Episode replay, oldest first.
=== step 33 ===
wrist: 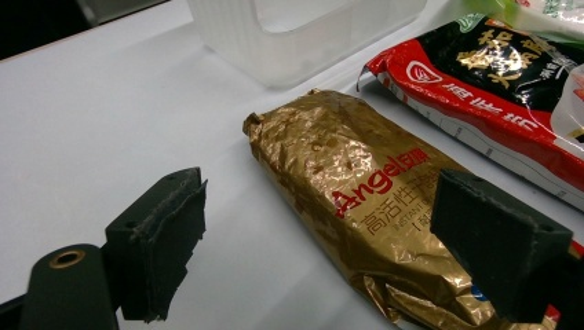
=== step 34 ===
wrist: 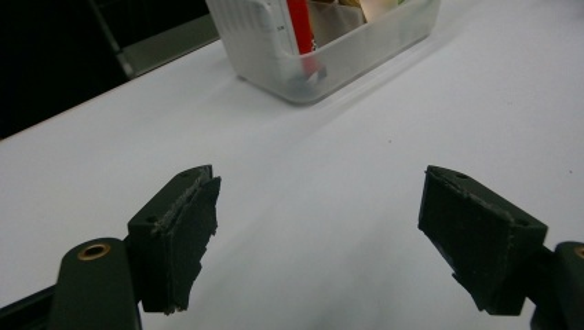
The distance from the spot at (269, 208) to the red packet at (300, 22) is 14.4 cm.
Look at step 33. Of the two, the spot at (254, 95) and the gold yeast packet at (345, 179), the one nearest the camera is the gold yeast packet at (345, 179).
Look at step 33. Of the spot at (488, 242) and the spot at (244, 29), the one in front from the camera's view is the spot at (488, 242).
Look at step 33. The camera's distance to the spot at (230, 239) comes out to 16.4 cm.
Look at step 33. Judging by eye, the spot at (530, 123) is 17.3 cm from the camera.
